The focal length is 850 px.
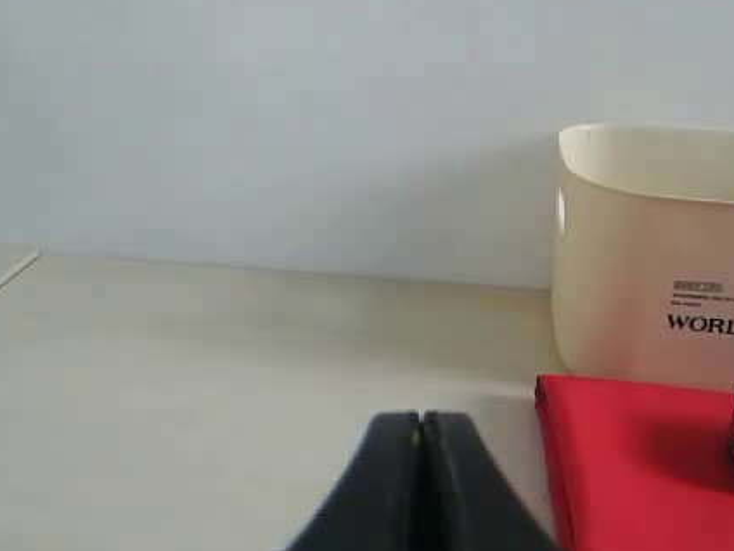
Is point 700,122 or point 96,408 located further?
point 700,122

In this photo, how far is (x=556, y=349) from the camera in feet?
1.922

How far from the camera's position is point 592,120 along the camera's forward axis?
0.610m

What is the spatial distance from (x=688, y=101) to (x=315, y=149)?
0.275 m

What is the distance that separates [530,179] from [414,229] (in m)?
0.098

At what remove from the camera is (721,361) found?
52.5cm

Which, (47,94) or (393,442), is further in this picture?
(47,94)

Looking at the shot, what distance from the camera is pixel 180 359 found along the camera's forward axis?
566mm

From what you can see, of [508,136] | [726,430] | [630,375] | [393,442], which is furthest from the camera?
[508,136]

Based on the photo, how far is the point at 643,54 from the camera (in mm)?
585

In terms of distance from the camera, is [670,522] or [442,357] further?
[442,357]

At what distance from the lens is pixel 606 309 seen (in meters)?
0.526

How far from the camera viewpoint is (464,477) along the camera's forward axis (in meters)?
0.096

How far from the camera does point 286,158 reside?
653 mm

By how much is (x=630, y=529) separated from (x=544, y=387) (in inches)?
4.98

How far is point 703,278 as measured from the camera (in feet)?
1.644

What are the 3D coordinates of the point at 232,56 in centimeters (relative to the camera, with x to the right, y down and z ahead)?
(-9.7, -15.9, 62.3)

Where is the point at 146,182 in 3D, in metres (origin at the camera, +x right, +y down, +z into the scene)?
(-0.172, -0.073, 0.677)

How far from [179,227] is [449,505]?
2.047ft

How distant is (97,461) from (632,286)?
0.319 m

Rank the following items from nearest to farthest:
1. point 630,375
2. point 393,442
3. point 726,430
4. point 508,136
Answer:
point 393,442, point 726,430, point 630,375, point 508,136

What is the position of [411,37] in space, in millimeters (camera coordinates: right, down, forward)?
(31, -169, 600)

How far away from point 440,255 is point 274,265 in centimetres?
13.5
